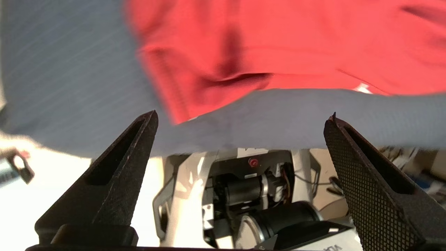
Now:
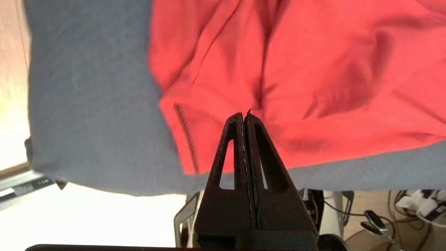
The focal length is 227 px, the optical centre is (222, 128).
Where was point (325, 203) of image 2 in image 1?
[296, 176]
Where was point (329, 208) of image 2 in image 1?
[300, 181]
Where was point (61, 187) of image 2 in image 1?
[27, 181]
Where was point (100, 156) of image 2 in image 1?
[80, 113]
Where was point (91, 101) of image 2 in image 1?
[70, 53]
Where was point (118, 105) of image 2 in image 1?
[99, 57]
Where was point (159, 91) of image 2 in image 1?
[139, 42]
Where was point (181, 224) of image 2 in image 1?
[160, 208]
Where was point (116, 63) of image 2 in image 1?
[95, 13]
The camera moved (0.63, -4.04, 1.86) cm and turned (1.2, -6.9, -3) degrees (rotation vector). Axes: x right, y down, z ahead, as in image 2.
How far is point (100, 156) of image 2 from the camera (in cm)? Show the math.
Match in image 1: (80, 113)
Lens distortion: small
Corrected for the turn = (80, 113) rotated by (-1.2, 6.9, 3) degrees = (116, 112)
Parallax in y = 112 - 156 = -44 px
Pixels from centre = 112 - 128 = -16 px
Depth = (focal length × move down - pixels from centre × move ahead) / parallax = (227 × (-4.04) - (-16) × 1.86) / (-44) = (-917.08 - (-29.76)) / (-44) = -887.32 / (-44) = 20.2 cm
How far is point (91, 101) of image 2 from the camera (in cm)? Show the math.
Match in image 1: (70, 53)
Lens distortion: small
Corrected for the turn = (70, 53) rotated by (-1.2, 6.9, 3) degrees = (111, 56)
Parallax in y = 56 - 101 = -45 px
Pixels from centre = 56 - 128 = -72 px
Depth = (focal length × move down - pixels from centre × move ahead) / parallax = (227 × (-4.04) - (-72) × 1.86) / (-45) = (-917.08 - (-133.92)) / (-45) = -783.16 / (-45) = 17.4 cm
